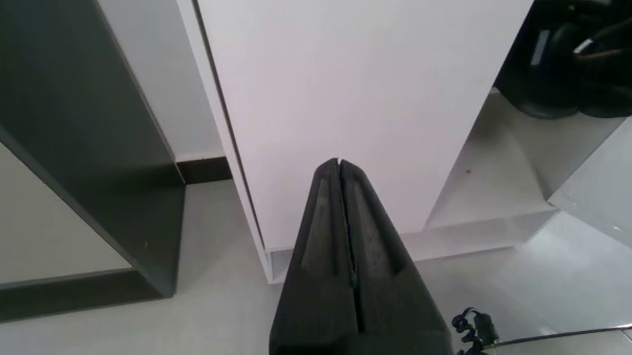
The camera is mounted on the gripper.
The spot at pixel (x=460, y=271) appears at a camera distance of 61.7 cm.
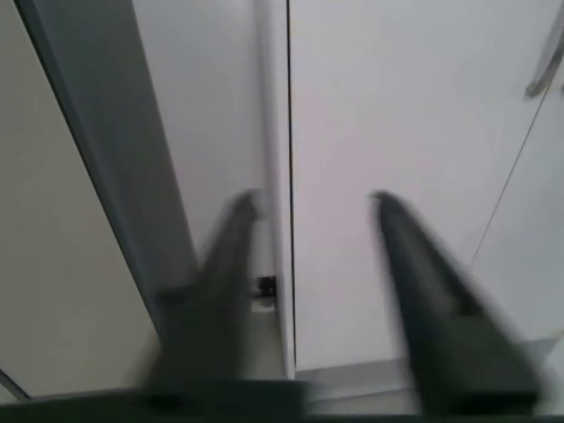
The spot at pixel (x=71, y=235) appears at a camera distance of 38.2 cm.
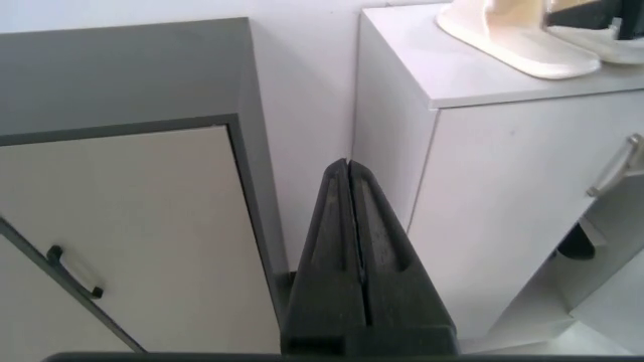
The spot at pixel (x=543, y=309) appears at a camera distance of 74.1 cm.
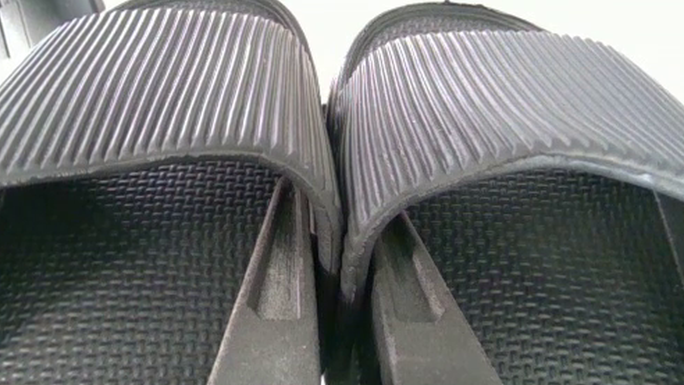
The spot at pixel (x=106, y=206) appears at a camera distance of 11.0 cm.
